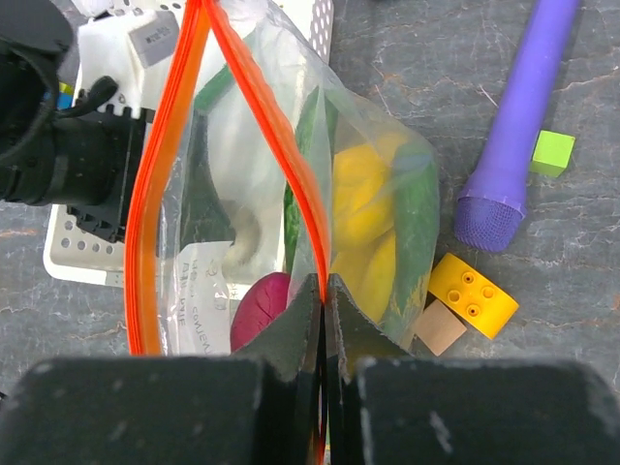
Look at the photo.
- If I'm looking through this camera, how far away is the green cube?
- Around 30.5 cm.
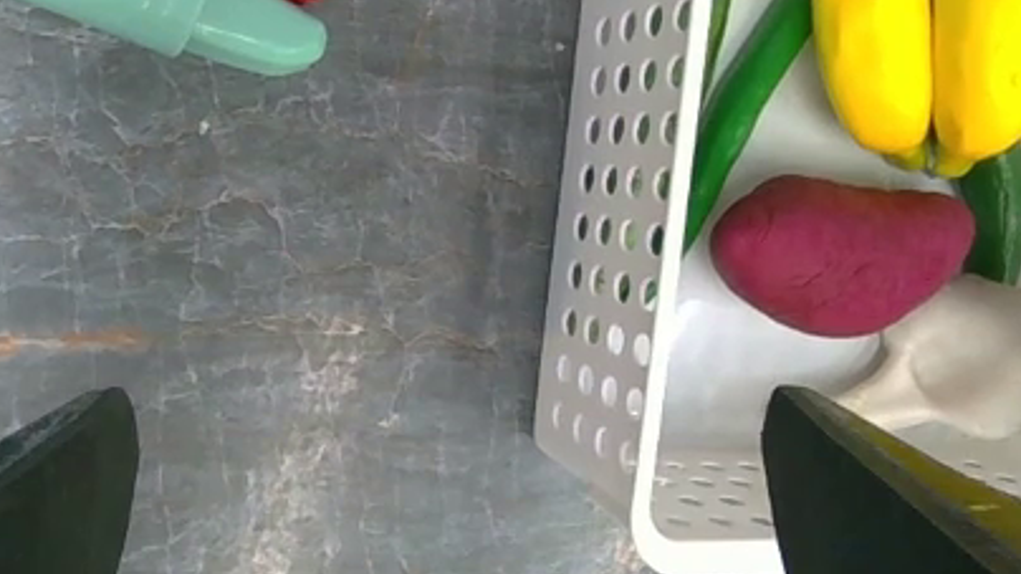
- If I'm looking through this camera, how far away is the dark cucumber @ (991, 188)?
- Around 39.6 cm.
